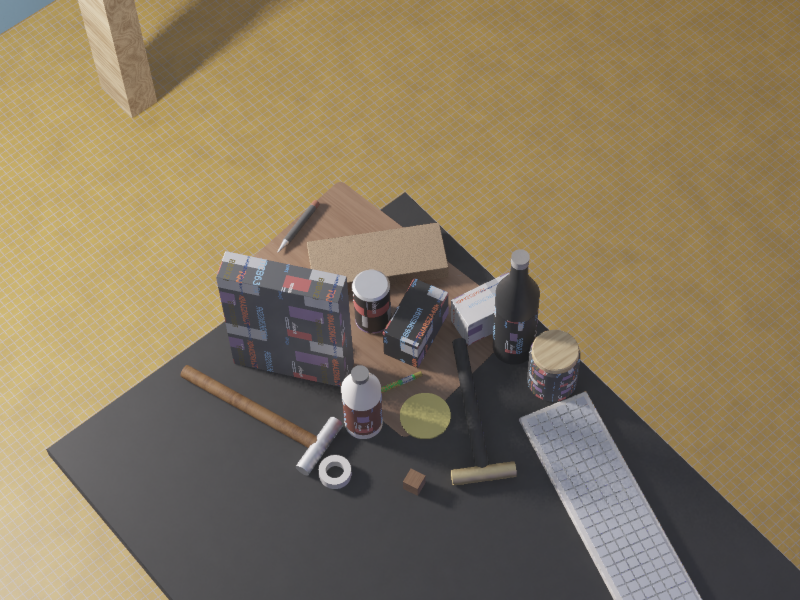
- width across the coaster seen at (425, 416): 0.09 meters
